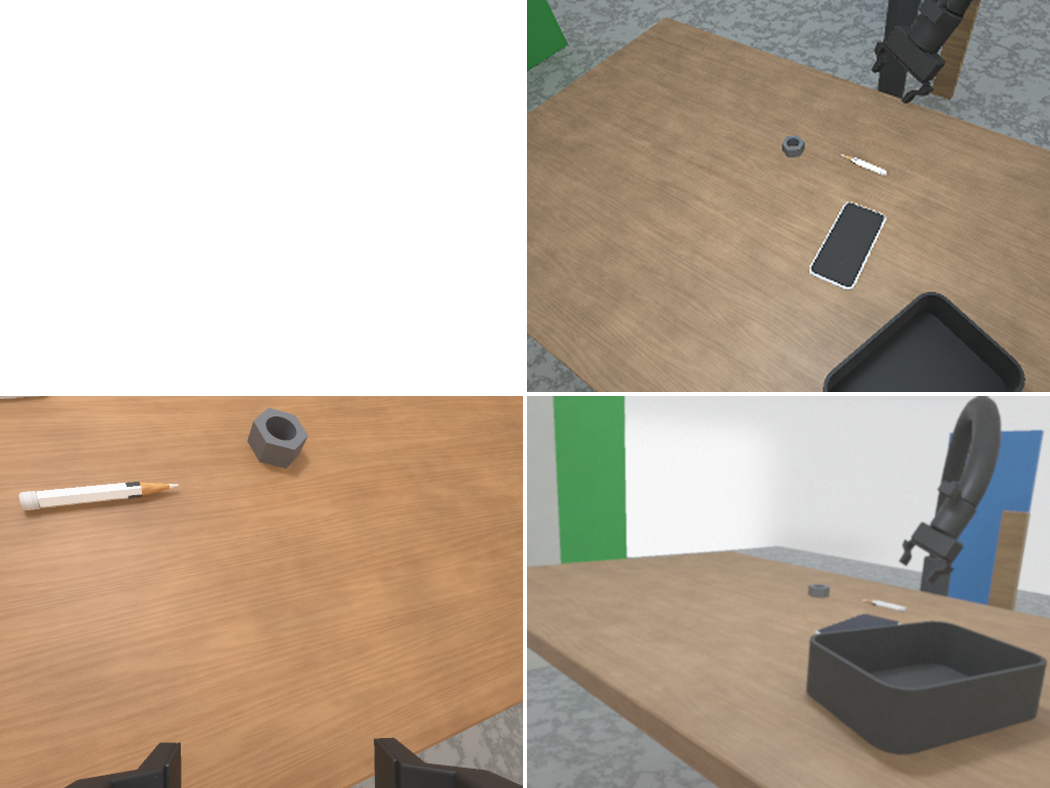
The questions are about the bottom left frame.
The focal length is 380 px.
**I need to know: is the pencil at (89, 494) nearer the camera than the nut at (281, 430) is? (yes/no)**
Yes.

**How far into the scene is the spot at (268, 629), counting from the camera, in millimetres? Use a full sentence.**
In camera coordinates, the spot at (268, 629) has a depth of 239 mm.

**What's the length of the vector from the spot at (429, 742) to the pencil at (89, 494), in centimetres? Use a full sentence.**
The distance of the spot at (429, 742) from the pencil at (89, 494) is about 26.1 cm.

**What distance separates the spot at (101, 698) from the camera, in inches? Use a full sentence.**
The spot at (101, 698) has a depth from the camera of 7.7 in.

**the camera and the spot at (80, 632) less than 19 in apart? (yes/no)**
Yes.

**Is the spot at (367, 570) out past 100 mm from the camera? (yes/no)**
Yes.

